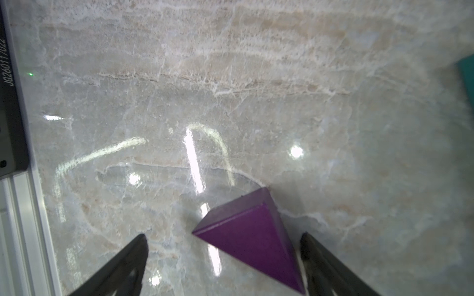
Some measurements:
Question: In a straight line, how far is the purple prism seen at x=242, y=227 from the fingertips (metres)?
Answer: Distance is 0.023m.

